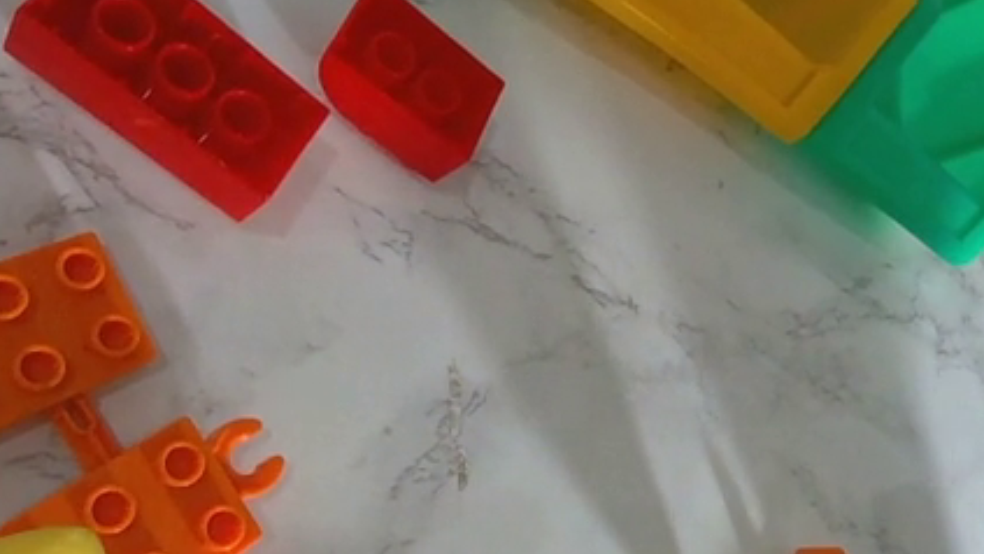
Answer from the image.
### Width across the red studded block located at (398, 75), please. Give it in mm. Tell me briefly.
Roughly 47 millimeters.

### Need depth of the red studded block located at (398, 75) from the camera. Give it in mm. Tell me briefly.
It's 245 millimeters away.

